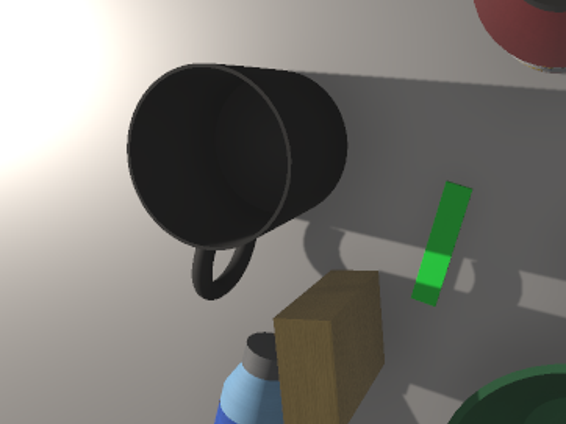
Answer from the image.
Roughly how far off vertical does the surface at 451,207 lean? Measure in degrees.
90°
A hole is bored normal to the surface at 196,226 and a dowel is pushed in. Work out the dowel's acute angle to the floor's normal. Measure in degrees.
90°
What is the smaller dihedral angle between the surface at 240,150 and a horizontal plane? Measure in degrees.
0°
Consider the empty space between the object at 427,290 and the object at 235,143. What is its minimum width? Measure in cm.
6 cm
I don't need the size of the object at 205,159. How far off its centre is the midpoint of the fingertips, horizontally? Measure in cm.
11 cm
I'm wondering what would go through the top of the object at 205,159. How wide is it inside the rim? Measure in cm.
8 cm
